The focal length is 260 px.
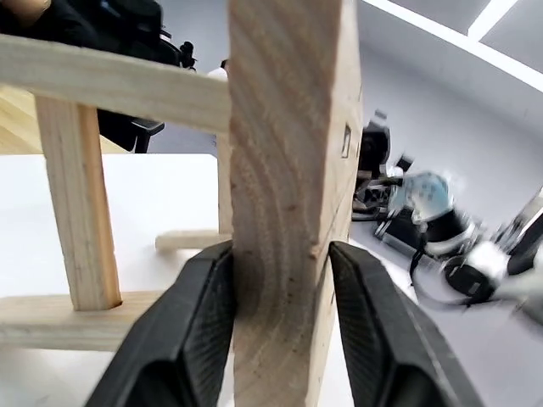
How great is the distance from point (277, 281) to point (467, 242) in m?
0.389

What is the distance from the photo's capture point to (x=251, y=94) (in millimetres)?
71

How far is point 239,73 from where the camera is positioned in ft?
0.232

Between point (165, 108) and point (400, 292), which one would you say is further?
point (165, 108)

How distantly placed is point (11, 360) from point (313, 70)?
27.3cm

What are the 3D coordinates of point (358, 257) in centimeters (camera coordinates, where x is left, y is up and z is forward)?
(-2.4, -1.0, 7.7)

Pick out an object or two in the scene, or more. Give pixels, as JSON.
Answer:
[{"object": "leg", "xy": [78, 220]}]

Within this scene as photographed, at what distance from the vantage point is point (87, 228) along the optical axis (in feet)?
0.416

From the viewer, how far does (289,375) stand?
0.091 metres

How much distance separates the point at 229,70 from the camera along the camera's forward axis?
7.1 cm

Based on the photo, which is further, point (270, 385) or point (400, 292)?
point (270, 385)

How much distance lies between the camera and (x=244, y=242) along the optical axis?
80mm

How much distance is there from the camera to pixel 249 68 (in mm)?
70

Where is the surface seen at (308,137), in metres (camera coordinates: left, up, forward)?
(-0.008, 0.024, 0.071)

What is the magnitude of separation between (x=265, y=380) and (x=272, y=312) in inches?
1.15

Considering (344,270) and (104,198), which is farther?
(104,198)

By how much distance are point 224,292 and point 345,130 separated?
0.071 meters

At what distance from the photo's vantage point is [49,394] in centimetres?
17.7
